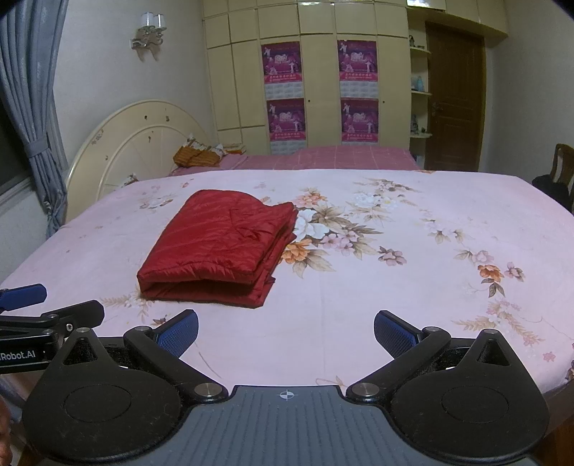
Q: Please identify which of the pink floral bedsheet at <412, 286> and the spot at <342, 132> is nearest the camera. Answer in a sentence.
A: That's the pink floral bedsheet at <412, 286>.
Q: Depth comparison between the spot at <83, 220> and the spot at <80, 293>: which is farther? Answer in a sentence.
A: The spot at <83, 220>, it's more distant.
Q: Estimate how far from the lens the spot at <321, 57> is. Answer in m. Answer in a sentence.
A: It's roughly 2.11m from the lens.
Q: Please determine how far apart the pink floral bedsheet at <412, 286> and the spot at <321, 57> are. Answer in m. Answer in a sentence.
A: The distance is about 2.55m.
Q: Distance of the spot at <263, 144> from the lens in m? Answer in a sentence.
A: It's roughly 2.75m from the lens.
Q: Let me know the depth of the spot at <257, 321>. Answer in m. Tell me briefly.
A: Roughly 0.37m.
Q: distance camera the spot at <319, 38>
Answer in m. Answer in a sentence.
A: I'd say 1.99m.
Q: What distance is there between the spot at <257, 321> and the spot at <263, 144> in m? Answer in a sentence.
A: It's about 2.66m.
